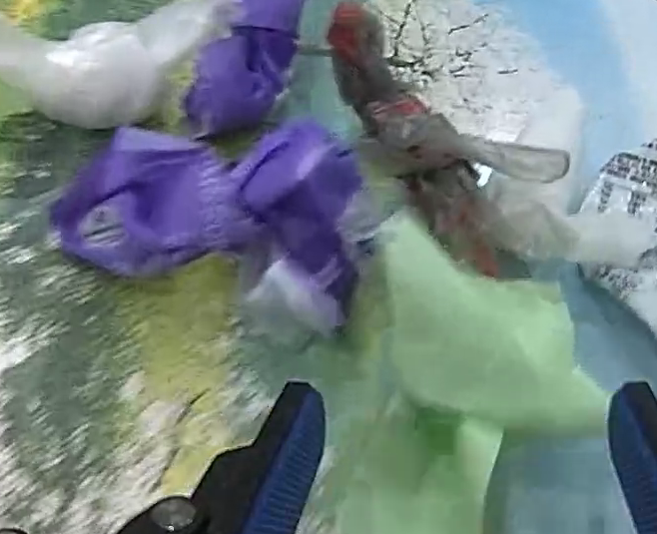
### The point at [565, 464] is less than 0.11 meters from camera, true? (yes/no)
no

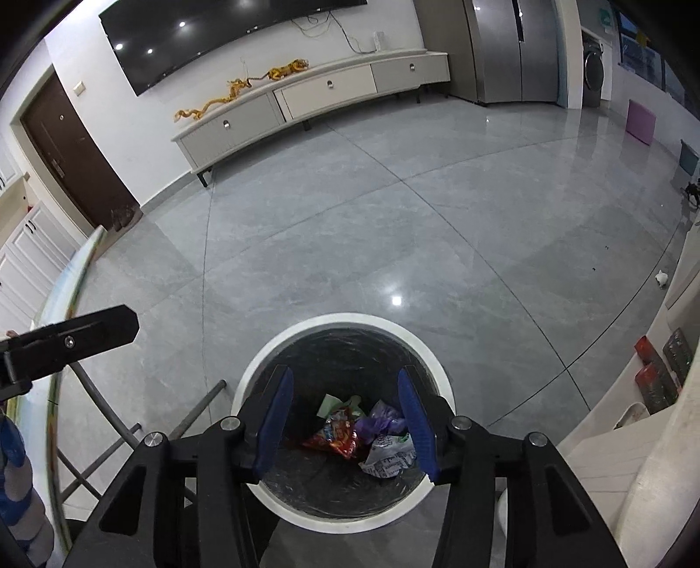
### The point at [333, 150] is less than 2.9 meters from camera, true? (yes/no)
yes

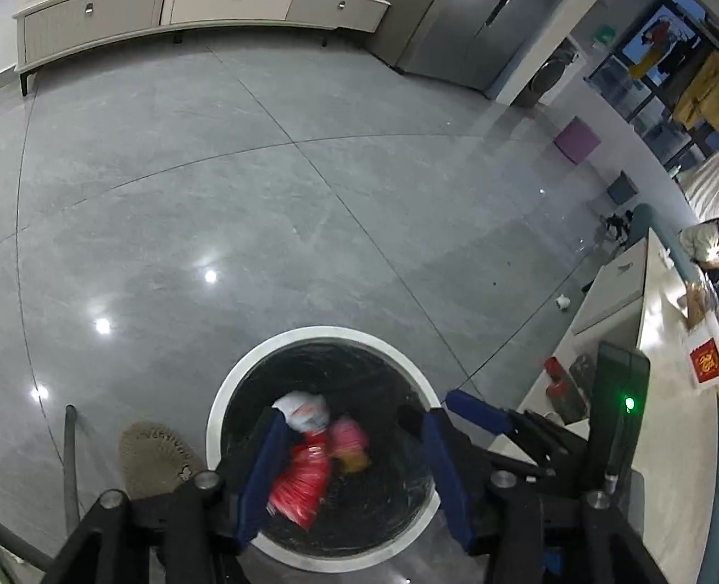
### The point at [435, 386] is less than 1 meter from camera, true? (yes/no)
yes

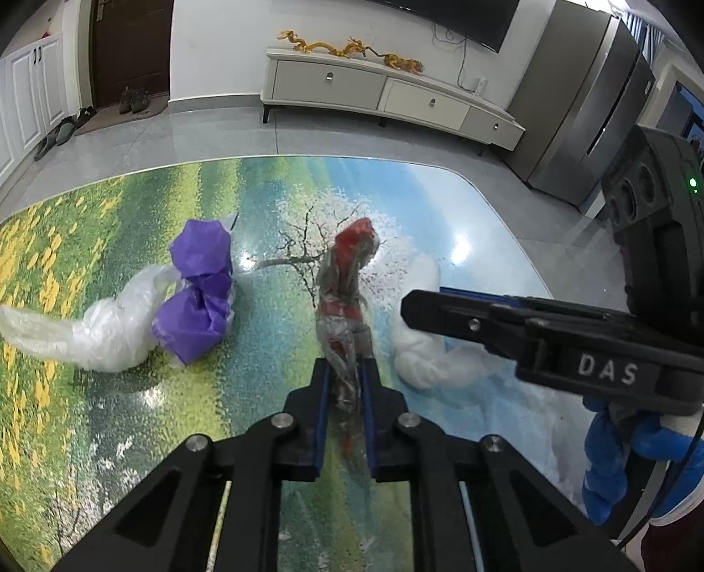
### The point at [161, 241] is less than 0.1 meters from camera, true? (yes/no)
no

